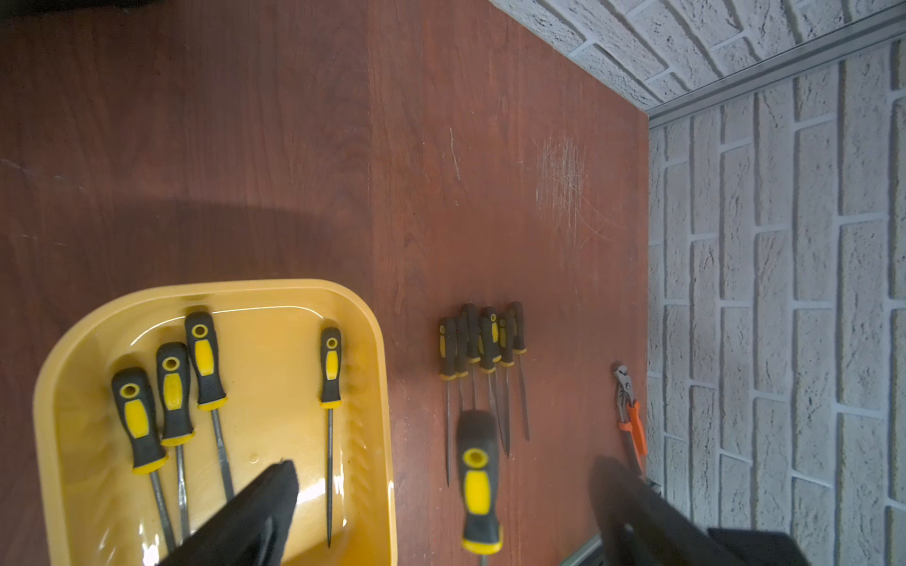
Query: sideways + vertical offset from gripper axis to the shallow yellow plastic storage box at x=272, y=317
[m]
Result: left by 0.136 metres and down by 0.041 metres
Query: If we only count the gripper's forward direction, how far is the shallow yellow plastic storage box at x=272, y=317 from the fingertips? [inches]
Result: ~5.9 inches
